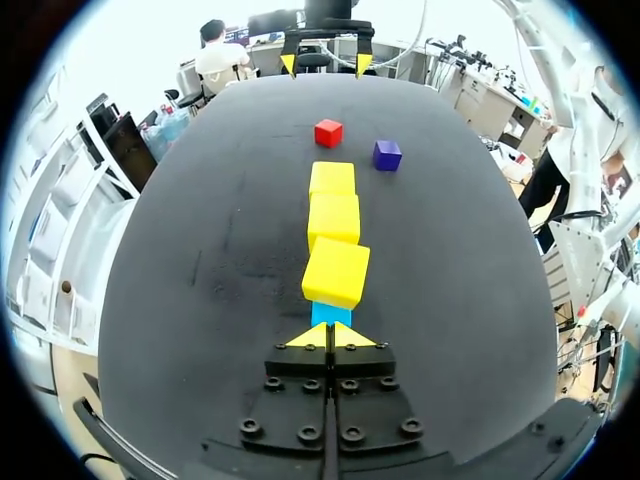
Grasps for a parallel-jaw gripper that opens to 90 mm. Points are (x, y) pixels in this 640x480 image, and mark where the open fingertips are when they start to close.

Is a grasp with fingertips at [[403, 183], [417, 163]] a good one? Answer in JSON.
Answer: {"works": false, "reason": "misses"}

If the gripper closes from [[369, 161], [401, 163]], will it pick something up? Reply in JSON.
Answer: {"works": true}

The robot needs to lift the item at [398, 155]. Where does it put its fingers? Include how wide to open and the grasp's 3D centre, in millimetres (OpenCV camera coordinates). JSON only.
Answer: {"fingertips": [[367, 158], [402, 161]], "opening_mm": 52, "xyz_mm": [78, -119, 273]}

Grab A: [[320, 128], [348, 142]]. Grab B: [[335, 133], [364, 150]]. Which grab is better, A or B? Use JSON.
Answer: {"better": "A", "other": "finger_hits_object"}

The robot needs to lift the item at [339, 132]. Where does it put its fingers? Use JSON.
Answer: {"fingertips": [[308, 130], [344, 149]]}

